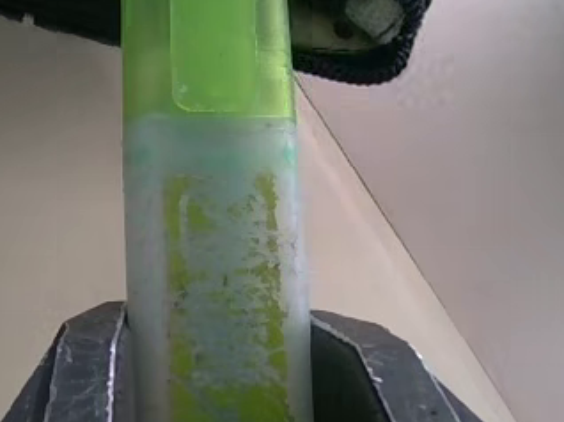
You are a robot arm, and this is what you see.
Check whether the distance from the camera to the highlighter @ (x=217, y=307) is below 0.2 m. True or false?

true

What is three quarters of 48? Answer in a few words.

It is 36

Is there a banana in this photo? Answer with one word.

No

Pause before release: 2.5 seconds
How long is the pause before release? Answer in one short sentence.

The pause before release is 2.5 seconds.

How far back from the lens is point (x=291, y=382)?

0.086 m

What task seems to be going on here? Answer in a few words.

Gripping or picking up a highlighter

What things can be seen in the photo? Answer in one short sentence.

A green highlighter with a worn label, two dark gripper jaws, a black item with a textured edge at the top, and a pale surface are in view.

